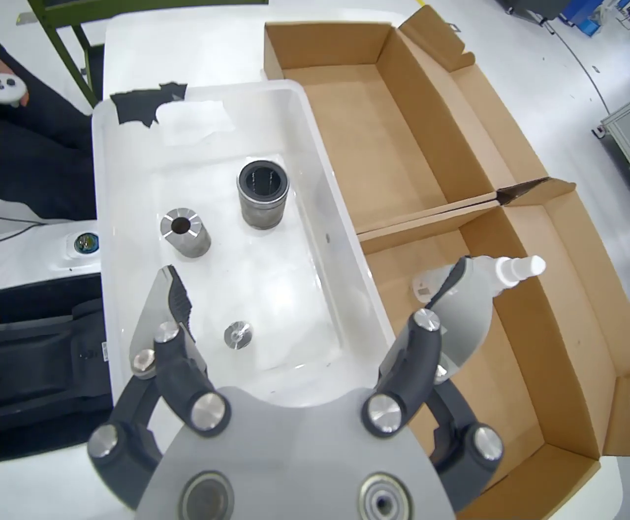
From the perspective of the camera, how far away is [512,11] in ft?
6.90

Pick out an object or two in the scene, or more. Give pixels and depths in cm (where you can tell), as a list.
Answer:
- dark linear bearing (263, 194)
- slotted metal cylinder (184, 232): 23.9 cm
- bin floor (304, 276): 28.3 cm
- small metal disc (238, 334): 20.5 cm

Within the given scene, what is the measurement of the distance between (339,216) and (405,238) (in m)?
0.12

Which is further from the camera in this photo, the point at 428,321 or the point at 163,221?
the point at 163,221

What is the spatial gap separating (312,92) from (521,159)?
1.314 feet

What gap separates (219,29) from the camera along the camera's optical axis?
387 mm

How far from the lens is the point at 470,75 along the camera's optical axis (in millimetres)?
456

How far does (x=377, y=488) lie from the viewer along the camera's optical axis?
4.5 centimetres

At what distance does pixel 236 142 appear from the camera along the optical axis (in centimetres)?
28.3

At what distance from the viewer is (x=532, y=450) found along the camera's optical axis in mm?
258

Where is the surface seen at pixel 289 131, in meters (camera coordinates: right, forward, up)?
(-0.020, 0.277, 0.139)

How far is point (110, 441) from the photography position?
61mm

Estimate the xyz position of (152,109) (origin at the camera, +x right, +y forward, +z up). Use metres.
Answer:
(-0.148, 0.222, 0.135)

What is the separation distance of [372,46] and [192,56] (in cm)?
29.3

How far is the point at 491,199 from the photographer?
0.28m

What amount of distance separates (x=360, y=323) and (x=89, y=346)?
1.974 feet

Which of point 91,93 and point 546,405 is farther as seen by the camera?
point 91,93

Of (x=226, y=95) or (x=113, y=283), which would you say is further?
(x=226, y=95)
